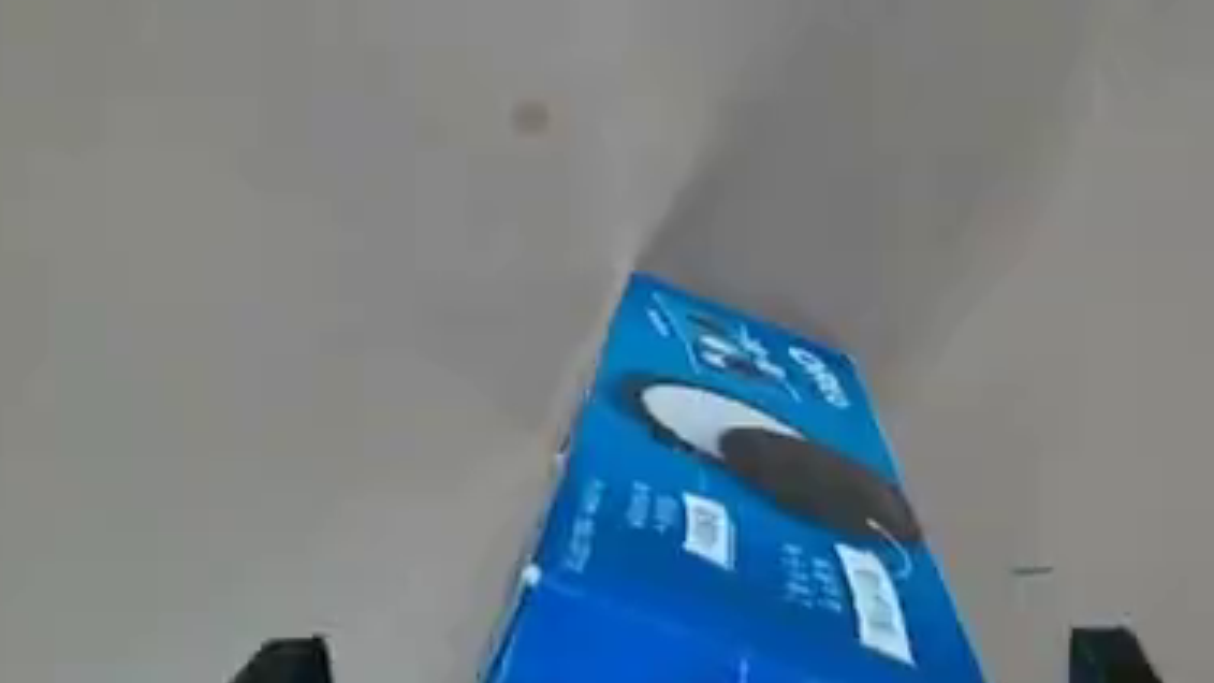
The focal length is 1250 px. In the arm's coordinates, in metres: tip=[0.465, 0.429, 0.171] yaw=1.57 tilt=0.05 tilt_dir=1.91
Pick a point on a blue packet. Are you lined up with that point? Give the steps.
Blue packet: at (729, 671)
Going straight down, the gripper lands at: (712, 641)
Offset right in the image ~ 0.002 m
Offset up in the image ~ 0.003 m
Image right, in the arm's axes = (cos(yaw), sin(yaw)) = (cos(1.57), sin(1.57)) = (0.001, 1.000)
Image up, in the arm's axes = (-sin(yaw), cos(yaw)) = (-1.000, 0.001)
Move = offset right * image right + offset up * image up = 0.002 * (0.001, 1.000) + 0.003 * (-1.000, 0.001) = (-0.003, 0.002) m
Target = tip + move = (0.465, 0.429) + (-0.003, 0.002) = (0.462, 0.431) m
Distance to move = sqrt((-0.003)**2 + 0.002**2) = 0.004 m
Lined up (within 0.02 m)? 0.004 < 0.02, so yes
